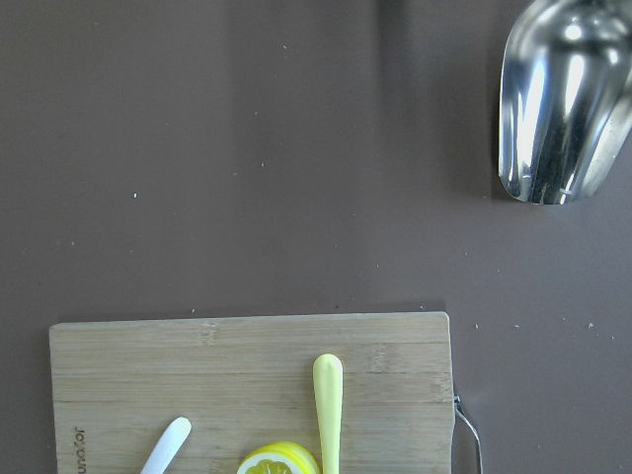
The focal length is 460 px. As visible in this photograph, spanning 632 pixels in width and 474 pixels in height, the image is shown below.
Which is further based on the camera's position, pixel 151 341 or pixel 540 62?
pixel 151 341

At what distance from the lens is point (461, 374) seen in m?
0.349

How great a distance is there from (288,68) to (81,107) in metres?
0.186

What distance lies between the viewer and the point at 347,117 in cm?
36.2

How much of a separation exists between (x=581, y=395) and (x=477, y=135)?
0.680 ft

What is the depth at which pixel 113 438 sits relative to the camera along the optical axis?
376 mm

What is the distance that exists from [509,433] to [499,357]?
2.24 inches

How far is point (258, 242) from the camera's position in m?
0.373

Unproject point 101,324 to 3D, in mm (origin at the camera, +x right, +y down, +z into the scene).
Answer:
(-180, 74, 379)

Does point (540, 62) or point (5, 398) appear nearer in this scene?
point (540, 62)

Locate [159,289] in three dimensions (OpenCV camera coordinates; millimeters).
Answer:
(-133, 46, 386)

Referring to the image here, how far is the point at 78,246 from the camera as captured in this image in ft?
1.306

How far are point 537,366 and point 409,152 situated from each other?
0.188 meters

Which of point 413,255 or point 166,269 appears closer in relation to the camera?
point 413,255

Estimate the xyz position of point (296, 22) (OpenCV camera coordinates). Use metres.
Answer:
(-0.017, -0.172, 0.368)

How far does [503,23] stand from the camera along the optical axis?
343mm

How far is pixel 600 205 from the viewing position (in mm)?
333

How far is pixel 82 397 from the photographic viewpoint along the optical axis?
1.248 ft

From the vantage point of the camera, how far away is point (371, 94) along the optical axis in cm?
35.9

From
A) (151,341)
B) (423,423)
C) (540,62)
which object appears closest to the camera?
(540,62)

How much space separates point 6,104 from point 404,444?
1.461ft

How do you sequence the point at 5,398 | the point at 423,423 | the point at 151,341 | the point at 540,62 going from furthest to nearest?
the point at 5,398
the point at 151,341
the point at 423,423
the point at 540,62

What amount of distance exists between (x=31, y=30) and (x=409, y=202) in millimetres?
366
